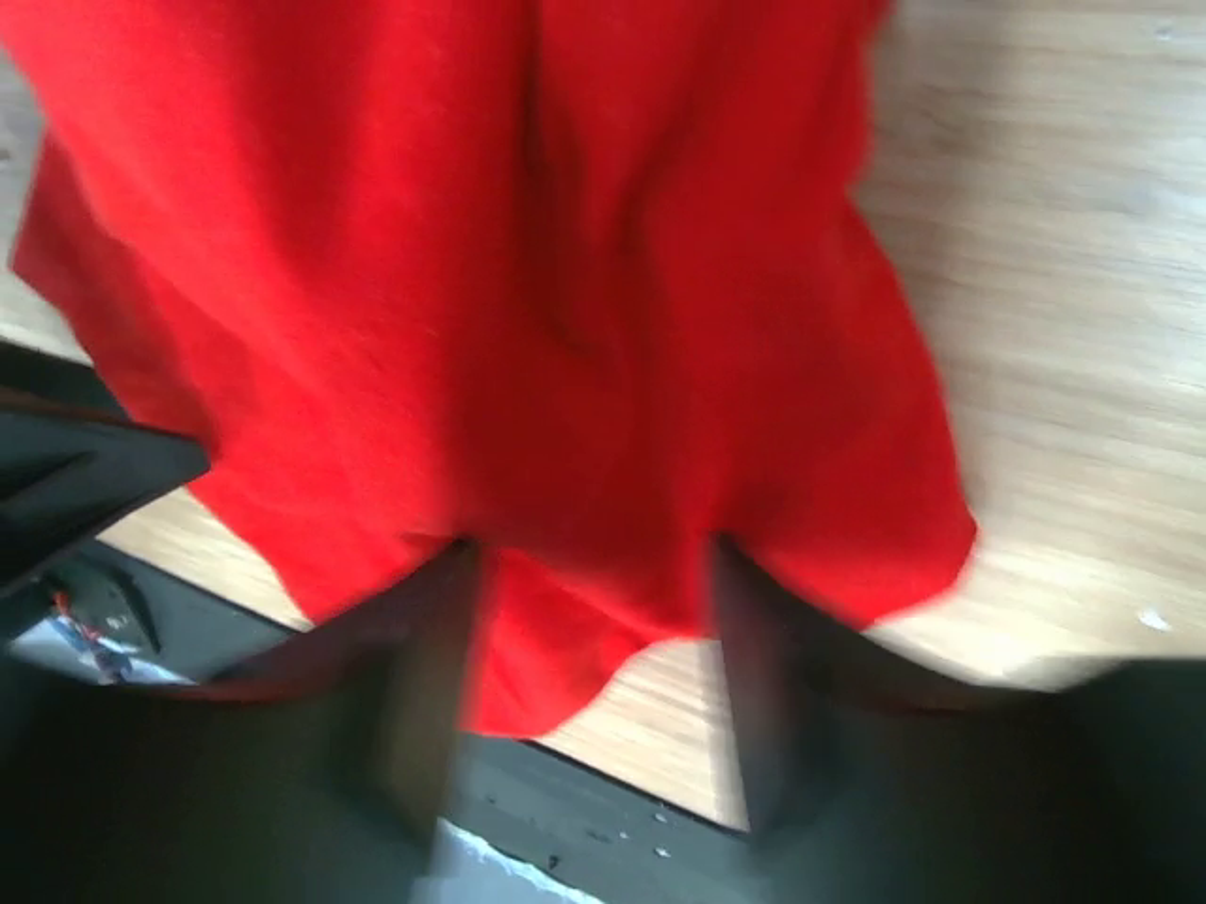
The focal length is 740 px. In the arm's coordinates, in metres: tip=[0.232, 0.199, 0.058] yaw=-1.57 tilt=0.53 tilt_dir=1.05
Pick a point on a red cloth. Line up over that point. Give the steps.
Red cloth: pixel (524, 277)
Spot straight below the gripper: (613, 513)
Offset right in the image ≈ -0.021 m
Offset up in the image ≈ 0.047 m
Image right, in the arm's axes = (cos(yaw), sin(yaw)) = (cos(-1.57), sin(-1.57)) = (0.001, -1.000)
Image up, in the arm's axes = (-sin(yaw), cos(yaw)) = (1.000, 0.001)
Move = offset right * image right + offset up * image up = -0.021 * (0.001, -1.000) + 0.047 * (1.000, 0.001) = (0.047, 0.021) m
New position = tip + move = (0.232, 0.199) + (0.047, 0.021) = (0.279, 0.220) m
Length of the move = sqrt(0.047^2 + 0.021^2) = 0.051 m
Lined up already (within 0.02 m)? 0.051 >= 0.02, so no
